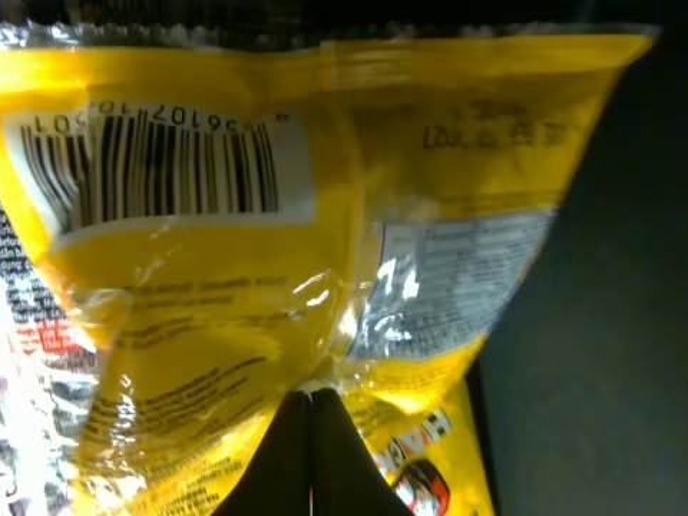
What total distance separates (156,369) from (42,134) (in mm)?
50

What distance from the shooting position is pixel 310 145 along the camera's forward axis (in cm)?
9.2

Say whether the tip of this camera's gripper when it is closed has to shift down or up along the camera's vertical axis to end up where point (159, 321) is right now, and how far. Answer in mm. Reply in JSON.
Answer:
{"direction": "up", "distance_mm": 22}

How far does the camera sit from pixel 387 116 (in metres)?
0.10

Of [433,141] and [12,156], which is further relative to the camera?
[433,141]

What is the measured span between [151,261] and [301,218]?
3.0cm

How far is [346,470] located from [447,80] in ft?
0.25

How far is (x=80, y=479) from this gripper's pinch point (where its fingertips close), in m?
0.06

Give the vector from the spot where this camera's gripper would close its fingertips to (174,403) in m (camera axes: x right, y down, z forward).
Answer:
(-0.028, -0.003, 0.003)

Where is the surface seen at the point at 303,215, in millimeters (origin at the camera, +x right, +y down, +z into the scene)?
(-8, -9, 93)

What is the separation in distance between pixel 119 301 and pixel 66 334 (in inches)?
0.55

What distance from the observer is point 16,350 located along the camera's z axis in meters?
0.09

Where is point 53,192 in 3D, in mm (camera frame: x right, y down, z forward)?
(-52, -12, 79)

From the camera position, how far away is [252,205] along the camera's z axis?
89mm

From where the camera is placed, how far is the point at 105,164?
3.13 inches

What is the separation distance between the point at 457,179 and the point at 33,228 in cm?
8.5

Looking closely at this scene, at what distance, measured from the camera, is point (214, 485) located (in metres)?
0.11

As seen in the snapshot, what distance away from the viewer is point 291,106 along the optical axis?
9.0cm

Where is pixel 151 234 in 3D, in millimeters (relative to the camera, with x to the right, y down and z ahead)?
(-36, -4, 85)

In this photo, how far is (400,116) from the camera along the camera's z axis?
0.10 metres

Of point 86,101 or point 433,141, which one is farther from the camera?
point 433,141

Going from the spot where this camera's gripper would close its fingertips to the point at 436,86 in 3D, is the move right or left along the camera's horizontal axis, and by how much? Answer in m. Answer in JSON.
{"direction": "right", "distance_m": 0.027}

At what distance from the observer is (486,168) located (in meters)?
0.10
